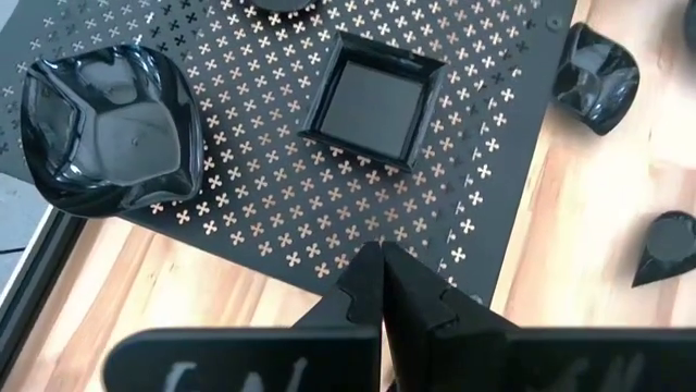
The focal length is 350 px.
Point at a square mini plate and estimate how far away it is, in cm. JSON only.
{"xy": [371, 110], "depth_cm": 18.9}
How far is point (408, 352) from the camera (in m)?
0.07
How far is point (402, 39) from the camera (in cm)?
20.7
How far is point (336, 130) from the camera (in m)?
0.19
